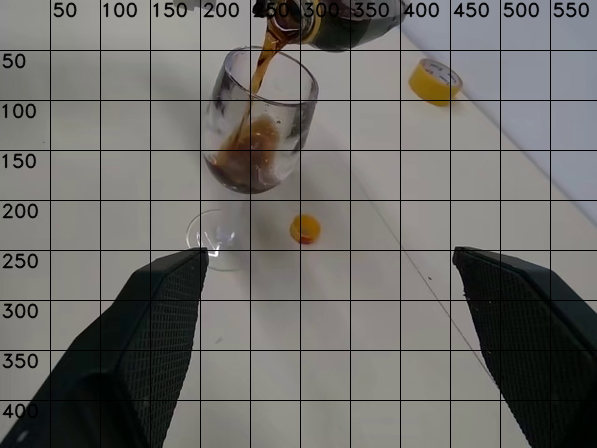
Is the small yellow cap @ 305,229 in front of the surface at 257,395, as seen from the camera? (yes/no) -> No
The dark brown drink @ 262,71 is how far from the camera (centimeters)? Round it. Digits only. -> 24
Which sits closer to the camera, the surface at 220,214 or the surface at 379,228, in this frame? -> surface at 220,214
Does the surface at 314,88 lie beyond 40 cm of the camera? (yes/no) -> No
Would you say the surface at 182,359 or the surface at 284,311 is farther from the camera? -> surface at 284,311
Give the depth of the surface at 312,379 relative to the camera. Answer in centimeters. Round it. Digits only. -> 29
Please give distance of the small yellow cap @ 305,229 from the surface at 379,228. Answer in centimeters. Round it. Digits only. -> 10
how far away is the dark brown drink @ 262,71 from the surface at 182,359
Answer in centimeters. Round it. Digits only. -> 20
